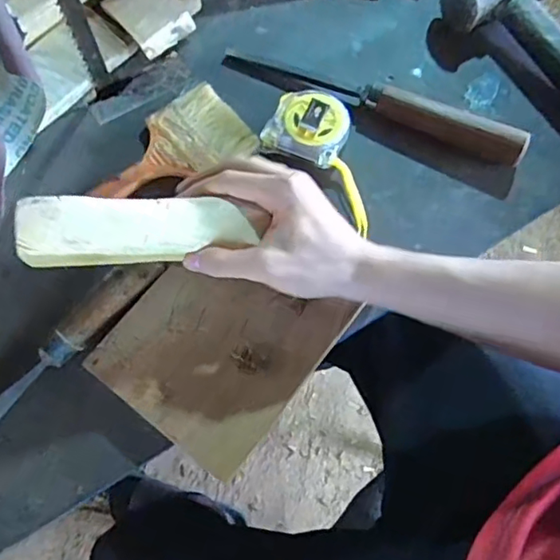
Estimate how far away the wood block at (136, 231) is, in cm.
39.8
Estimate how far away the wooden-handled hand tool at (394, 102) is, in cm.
53.5
